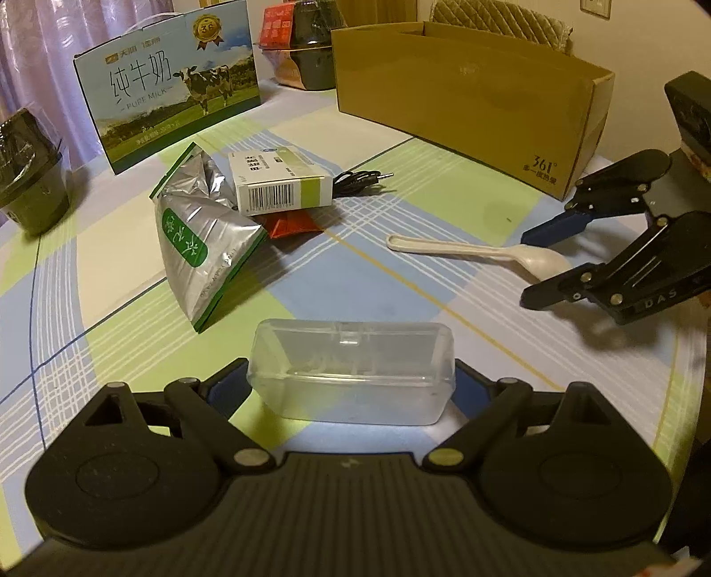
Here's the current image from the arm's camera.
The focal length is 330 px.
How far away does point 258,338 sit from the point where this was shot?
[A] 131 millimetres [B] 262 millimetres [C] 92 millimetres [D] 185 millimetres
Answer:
[A]
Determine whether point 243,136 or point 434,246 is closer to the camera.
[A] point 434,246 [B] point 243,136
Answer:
[A]
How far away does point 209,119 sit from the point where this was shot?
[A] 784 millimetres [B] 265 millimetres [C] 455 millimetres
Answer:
[C]
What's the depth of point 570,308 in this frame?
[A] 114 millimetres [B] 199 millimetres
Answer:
[B]
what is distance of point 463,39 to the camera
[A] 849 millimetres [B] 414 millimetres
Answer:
[B]
